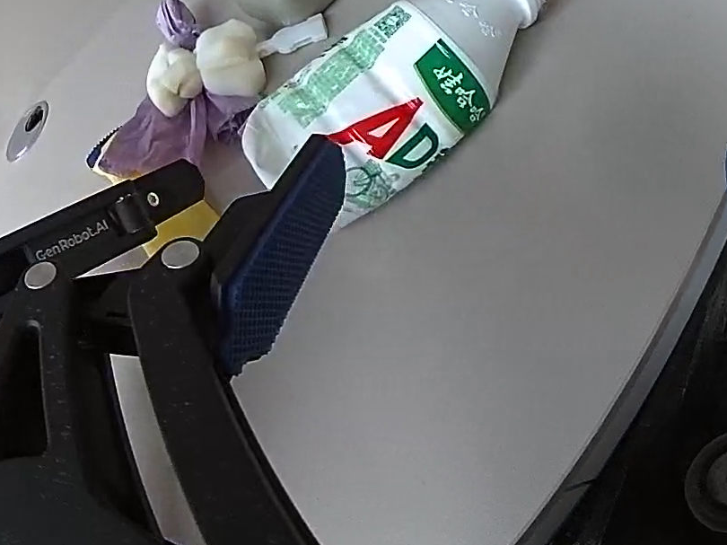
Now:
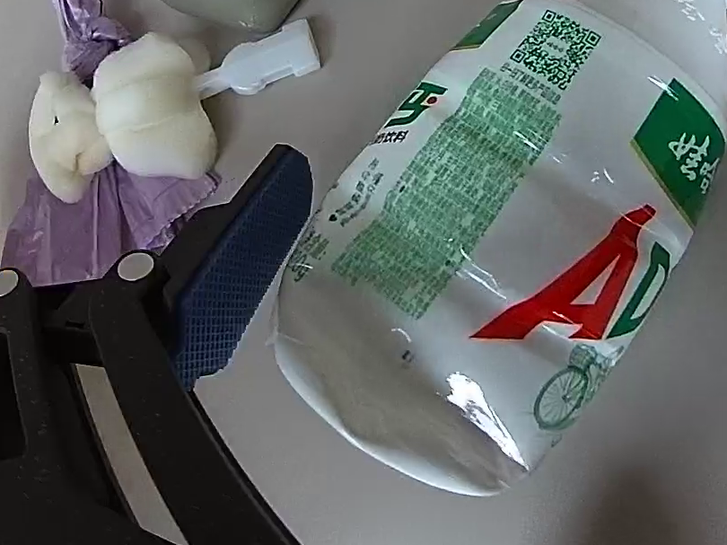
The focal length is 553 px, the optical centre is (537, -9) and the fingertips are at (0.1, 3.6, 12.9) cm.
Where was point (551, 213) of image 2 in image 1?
[370, 90]
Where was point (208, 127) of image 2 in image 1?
[261, 69]
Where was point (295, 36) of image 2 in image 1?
[315, 21]
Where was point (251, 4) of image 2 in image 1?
[290, 12]
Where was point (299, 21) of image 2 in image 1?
[316, 19]
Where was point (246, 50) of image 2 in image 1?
[287, 30]
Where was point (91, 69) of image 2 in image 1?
[193, 41]
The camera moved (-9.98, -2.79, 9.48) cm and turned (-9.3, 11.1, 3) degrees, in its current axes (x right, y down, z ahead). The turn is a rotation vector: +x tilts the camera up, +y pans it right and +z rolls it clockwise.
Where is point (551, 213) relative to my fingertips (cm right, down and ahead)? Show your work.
Same point in image 1: (370, 90)
Lens distortion: small
With the camera's turn undone = (370, 90) rotated by (9.3, -11.1, -3) degrees = (252, 15)
Disparity in x = 252 − 551 = -299 px
Pixels from centre = 252 − 537 = -285 px
Depth = (focal length × move right − pixels from centre × move ahead) ÷ disparity = (553 × (-9.98) − (-285) × 9.48) ÷ (-299) = (-5518.94 − (-2701.8)) ÷ (-299) = -2817.14 ÷ (-299) = 9.4 cm
Right of the camera ≈ 0.3 cm
Down from the camera ≈ 4.0 cm
From the fingertips = (right, down, depth) − fingertips = (0.3, 4.0, 9.4) − (0.1, 3.6, 12.9) = (0.2, 0.4, -3.5) cm
Would closing now pinch that exact spot? maybe
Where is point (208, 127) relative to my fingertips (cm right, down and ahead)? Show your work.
Same point in image 1: (261, 69)
Lens distortion: significant, but it mostly cancels in the depth
With the camera's turn undone = (261, 69) rotated by (9.3, -11.1, -3) degrees = (118, 2)
Disparity in y = 2 − 127 = -125 px
Pixels from centre = 2 − (-9) = 11 px
Depth = (focal length × move down − pixels from centre × move ahead) ÷ disparity = (553 × (-2.79) − 11 × 9.48) ÷ (-125) = (-1542.87 − 104.28) ÷ (-125) = -1647.15 ÷ (-125) = 13.2 cm
Right of the camera ≈ -9.3 cm
Down from the camera ≈ 3.8 cm
From the fingertips = (right, down, depth) − fingertips = (-9.3, 3.8, 13.2) − (0.1, 3.6, 12.9) = (-9.4, 0.2, 0.3) cm
Would closing now pinch that exact spot? no
